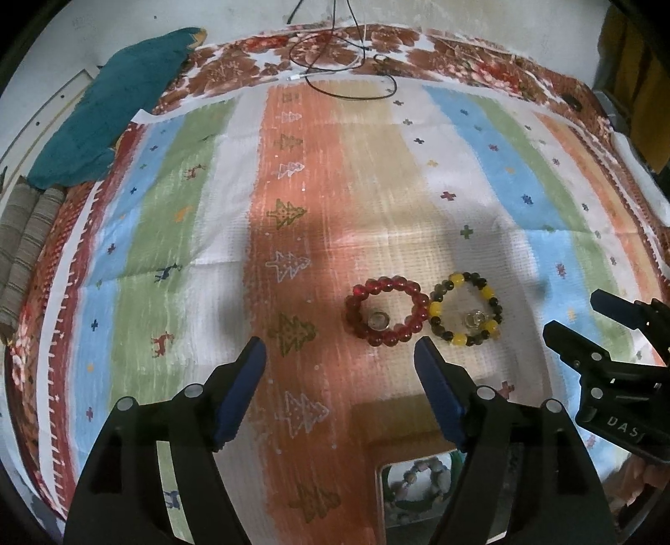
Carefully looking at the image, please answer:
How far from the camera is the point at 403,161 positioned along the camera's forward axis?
30.6 centimetres

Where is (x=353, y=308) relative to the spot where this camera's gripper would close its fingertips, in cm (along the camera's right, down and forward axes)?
(1.3, -0.7, 9.5)

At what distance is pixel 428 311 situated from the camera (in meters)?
0.226

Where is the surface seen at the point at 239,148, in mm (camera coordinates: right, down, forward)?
(-144, -185, 319)

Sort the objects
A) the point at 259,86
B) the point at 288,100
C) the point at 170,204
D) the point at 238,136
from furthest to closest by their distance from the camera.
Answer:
1. the point at 259,86
2. the point at 288,100
3. the point at 238,136
4. the point at 170,204

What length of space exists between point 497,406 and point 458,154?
1.174ft

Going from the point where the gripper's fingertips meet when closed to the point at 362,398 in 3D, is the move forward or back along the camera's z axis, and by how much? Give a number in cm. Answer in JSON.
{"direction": "forward", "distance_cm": 6.1}

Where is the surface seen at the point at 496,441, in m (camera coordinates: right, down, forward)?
(0.042, 0.044, 0.049)

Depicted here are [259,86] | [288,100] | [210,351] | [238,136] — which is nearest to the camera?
[210,351]

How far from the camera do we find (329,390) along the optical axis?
0.193 metres

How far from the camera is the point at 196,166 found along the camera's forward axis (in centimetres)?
30.9

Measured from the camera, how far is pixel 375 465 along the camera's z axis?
0.539 ft

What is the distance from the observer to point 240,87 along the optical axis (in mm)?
418

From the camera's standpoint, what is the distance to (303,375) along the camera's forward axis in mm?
197

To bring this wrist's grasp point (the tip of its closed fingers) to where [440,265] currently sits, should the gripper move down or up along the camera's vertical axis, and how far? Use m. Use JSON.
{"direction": "up", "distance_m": 0.046}

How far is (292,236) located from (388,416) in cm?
19.1

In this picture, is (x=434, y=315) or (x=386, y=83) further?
(x=386, y=83)

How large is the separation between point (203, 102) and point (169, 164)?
21.5 centimetres

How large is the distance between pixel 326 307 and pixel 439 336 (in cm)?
10.5

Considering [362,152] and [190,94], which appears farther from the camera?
[190,94]

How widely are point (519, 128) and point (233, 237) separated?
0.581 meters

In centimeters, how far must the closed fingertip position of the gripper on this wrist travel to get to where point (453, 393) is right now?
7.0

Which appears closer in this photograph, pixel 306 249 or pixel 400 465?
pixel 400 465

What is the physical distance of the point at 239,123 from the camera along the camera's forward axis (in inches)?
13.70

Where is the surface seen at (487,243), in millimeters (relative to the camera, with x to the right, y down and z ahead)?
(164, -37, 251)

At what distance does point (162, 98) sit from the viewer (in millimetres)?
420

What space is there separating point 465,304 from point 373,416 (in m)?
0.134
